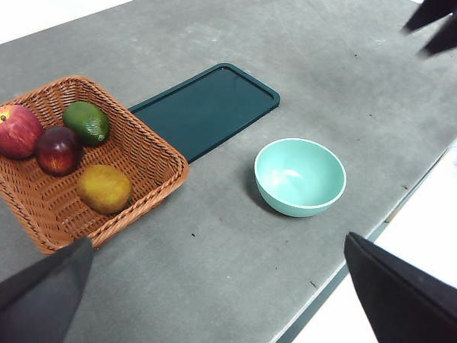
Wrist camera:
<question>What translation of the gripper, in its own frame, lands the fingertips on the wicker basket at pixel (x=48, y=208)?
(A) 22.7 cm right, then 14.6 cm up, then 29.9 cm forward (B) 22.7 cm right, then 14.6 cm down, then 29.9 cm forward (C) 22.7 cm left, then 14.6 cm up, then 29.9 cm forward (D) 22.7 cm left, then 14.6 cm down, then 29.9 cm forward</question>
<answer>(D)</answer>
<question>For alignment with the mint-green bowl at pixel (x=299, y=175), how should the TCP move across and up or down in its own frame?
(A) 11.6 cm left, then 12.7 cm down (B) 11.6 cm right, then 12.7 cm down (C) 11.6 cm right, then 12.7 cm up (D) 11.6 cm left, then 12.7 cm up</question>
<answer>(B)</answer>
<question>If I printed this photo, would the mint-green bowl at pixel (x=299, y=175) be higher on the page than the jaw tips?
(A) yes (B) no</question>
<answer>(A)</answer>
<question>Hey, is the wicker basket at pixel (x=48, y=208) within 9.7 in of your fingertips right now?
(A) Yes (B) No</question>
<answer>(B)</answer>
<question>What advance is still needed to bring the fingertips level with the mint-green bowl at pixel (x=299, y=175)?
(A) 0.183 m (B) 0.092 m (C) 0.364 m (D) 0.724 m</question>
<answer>(C)</answer>
